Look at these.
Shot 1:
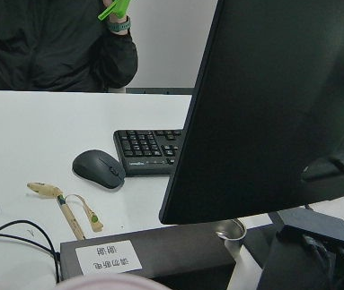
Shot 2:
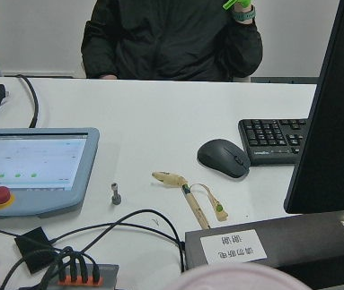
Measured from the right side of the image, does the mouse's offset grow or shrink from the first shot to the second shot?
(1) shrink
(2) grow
(1) shrink
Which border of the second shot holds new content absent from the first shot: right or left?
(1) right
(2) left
(2) left
